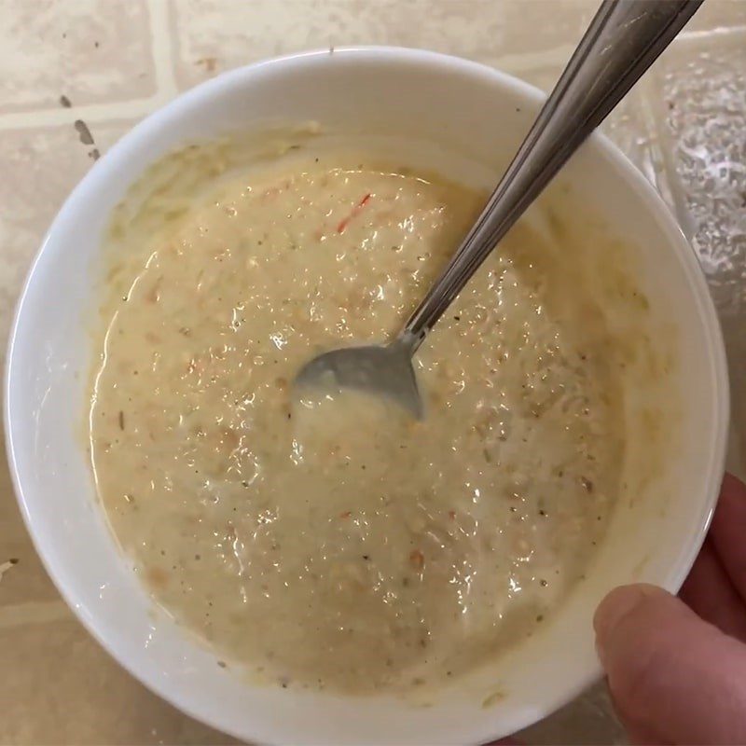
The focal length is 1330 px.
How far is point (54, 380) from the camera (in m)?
0.311
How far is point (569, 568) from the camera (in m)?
0.319
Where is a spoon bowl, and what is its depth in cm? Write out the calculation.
Pixel: (367, 373)
Edge pixels: (303, 366), (416, 378)
Apparent span = √((416 − 303)² + (378 − 366)²) = 114 px
Real span ≈ 2.7 cm
Distance from the camera = focal length × real span / apparent span = 1330 × 2.7 / 114 = 31.5 cm
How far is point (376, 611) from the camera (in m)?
0.315
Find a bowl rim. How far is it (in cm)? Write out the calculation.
Pixel: (366, 56)
Edge pixels: (3, 392), (708, 291)
Apparent span = √((708 − 3)² + (392 − 291)²) = 712 px
Real span ≈ 15.5 cm
Distance from the camera = focal length × real span / apparent span = 1330 × 15.5 / 712 = 29.0 cm
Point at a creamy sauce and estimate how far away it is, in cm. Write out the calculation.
Pixel: (351, 470)
Edge pixels: (119, 224), (556, 604)
Apparent span = √((556 − 119)² + (604 − 224)²) = 579 px
Real span ≈ 14.0 cm
Distance from the camera = focal length × real span / apparent span = 1330 × 14.0 / 579 = 32.2 cm
